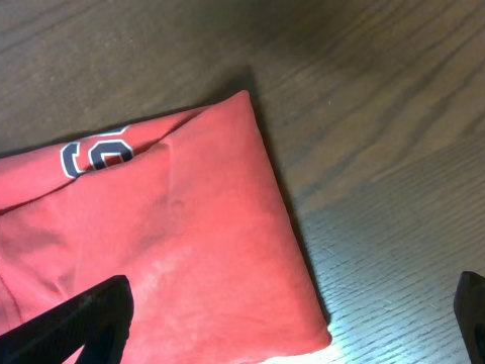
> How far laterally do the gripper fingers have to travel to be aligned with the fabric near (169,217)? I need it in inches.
Left: 3 inches.
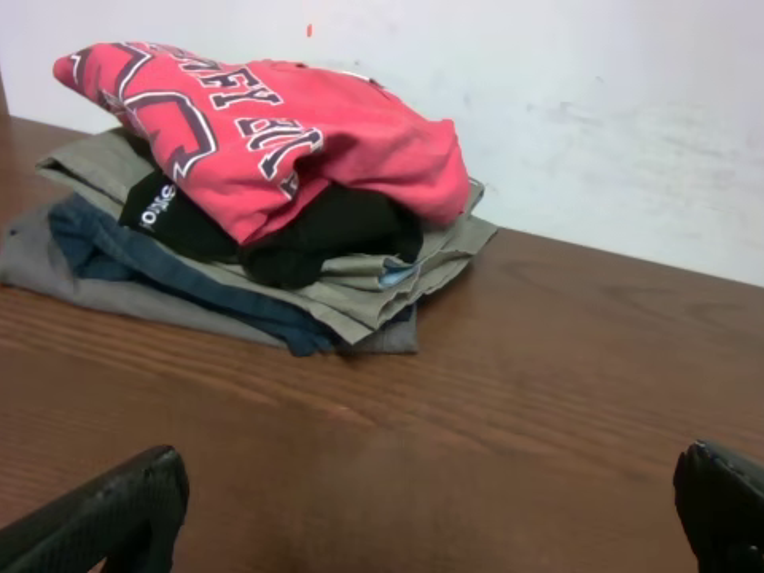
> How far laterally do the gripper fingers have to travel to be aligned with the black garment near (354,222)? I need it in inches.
Left: 2 inches.
